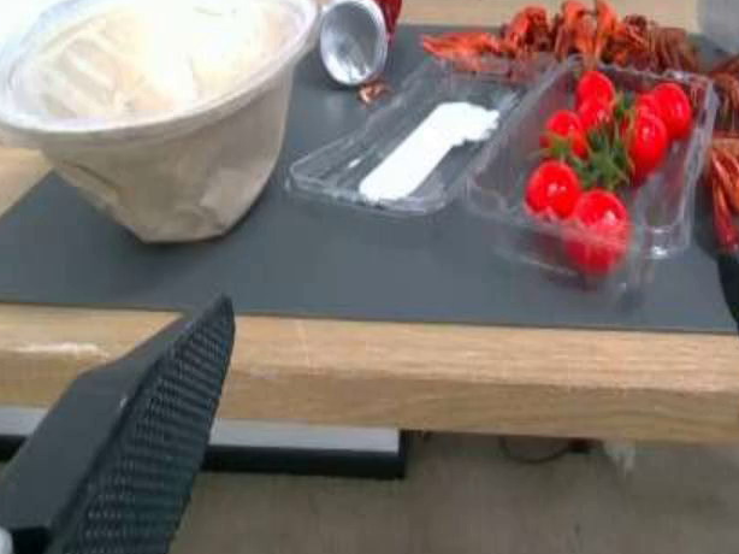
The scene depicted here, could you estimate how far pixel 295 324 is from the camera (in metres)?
0.26

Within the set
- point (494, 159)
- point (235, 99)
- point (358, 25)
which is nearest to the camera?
point (235, 99)

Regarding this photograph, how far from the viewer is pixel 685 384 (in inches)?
8.70

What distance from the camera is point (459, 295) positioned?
26.7 centimetres

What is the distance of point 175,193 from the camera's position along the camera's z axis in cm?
27.3

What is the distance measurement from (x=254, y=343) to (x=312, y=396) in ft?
0.10

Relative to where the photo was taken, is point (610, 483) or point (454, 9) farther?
point (610, 483)

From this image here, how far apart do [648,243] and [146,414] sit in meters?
0.21

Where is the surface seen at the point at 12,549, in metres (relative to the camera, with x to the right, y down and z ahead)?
(-0.040, 0.023, 0.070)

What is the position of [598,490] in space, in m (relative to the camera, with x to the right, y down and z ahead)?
(0.461, 0.322, 1.152)

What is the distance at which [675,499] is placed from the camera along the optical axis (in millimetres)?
1122

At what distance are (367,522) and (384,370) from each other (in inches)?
37.90

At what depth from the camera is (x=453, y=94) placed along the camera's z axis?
425mm

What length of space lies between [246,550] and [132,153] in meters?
0.98

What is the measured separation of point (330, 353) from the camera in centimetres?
24.8

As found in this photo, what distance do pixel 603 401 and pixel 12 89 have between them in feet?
0.91

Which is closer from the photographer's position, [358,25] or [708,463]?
[358,25]

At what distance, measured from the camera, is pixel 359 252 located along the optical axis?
29.6 centimetres

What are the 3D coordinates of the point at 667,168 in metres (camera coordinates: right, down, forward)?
(0.170, -0.046, 0.317)

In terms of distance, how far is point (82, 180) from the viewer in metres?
0.26

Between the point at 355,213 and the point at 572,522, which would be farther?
the point at 572,522

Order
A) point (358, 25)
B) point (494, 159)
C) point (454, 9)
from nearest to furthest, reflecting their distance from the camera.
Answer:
point (494, 159)
point (358, 25)
point (454, 9)
